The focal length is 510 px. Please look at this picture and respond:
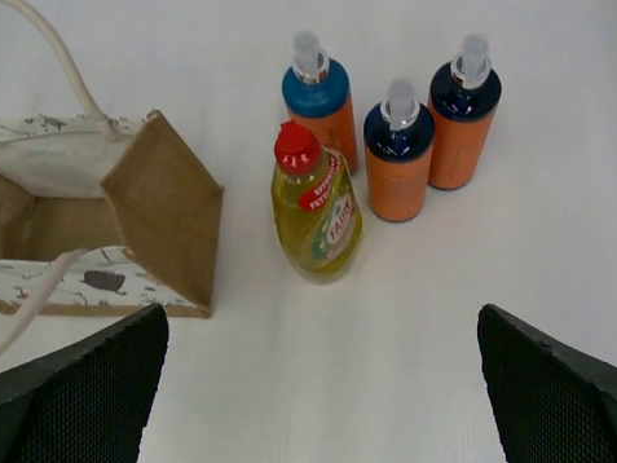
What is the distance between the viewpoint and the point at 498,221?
48.8 cm

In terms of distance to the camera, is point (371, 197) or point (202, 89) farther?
point (202, 89)

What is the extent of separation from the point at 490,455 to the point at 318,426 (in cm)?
14.9

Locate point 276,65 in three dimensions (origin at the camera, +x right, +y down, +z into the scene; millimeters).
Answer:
(-37, -193, 594)

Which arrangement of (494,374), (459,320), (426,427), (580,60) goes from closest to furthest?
(494,374) < (426,427) < (459,320) < (580,60)

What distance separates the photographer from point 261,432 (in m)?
0.452

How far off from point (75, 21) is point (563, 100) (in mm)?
600

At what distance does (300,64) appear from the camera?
1.247 ft

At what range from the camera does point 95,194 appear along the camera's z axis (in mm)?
541

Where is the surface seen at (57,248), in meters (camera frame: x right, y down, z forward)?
(-0.262, 0.018, 0.539)

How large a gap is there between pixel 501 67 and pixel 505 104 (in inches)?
1.85

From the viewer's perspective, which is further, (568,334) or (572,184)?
(572,184)

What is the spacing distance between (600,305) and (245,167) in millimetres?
377

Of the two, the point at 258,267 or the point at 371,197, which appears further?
the point at 258,267

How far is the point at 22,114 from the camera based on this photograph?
24.56 inches

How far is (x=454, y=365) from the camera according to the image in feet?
1.467

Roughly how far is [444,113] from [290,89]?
0.405ft

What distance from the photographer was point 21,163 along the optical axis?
1.561ft

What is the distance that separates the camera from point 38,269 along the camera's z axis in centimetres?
37.8

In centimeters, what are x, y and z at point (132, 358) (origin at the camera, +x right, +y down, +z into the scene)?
(-4.2, 3.1, 12.3)

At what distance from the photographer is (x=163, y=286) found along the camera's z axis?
1.442ft

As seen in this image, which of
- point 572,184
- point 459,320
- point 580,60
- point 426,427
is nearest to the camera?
point 426,427

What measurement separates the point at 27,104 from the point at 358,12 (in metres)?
0.415
